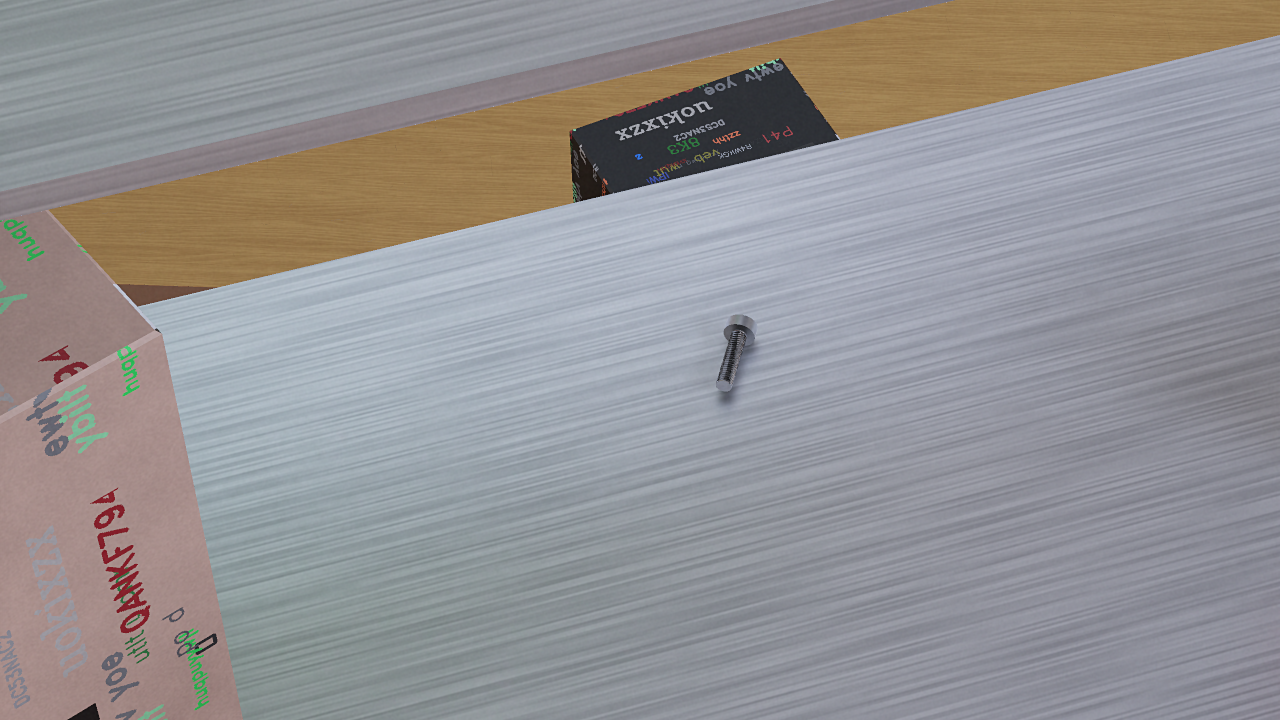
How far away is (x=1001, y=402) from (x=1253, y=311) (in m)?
0.068

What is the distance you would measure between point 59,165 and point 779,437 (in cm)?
30.6

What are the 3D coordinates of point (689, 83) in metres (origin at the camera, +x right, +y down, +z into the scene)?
(0.038, -0.212, 2.379)

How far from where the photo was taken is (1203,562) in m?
0.692

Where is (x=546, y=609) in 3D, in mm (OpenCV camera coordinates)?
(-21, 55, 688)

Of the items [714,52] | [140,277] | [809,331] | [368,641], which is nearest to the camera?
[714,52]

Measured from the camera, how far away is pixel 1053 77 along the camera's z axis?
237.4 cm

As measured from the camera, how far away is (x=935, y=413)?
72.3 centimetres

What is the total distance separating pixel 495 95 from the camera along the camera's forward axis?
45.2cm

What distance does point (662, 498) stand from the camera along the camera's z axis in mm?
708

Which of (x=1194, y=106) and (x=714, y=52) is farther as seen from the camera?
(x=1194, y=106)

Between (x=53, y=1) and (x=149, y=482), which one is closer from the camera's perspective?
(x=53, y=1)

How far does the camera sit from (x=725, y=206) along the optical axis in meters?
0.768

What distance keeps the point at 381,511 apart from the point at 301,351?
0.054 metres

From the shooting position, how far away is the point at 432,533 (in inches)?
27.67

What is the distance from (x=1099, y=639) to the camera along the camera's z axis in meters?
0.679

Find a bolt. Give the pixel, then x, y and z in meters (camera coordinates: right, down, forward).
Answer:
[737, 339], at (0.023, -0.005, 0.732)

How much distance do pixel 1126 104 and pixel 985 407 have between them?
0.357 feet
